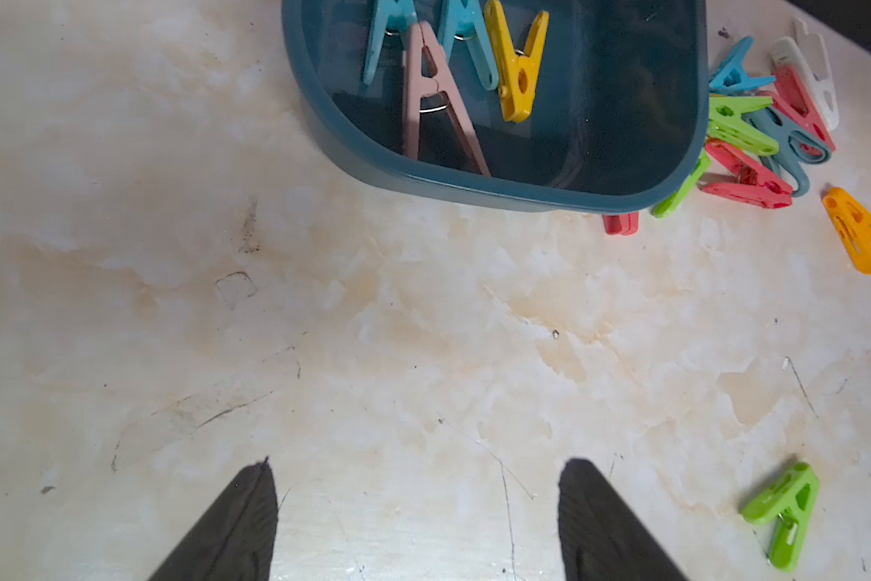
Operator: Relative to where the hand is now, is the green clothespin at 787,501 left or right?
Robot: right
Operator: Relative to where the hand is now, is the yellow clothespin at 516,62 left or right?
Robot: right
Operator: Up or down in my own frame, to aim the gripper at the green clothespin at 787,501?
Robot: down
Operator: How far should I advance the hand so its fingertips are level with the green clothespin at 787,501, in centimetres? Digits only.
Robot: 9.5
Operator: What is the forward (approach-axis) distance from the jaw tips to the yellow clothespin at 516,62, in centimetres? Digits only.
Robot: 17.4
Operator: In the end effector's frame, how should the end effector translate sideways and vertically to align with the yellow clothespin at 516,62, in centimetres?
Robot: 5.1 right, 4.4 up
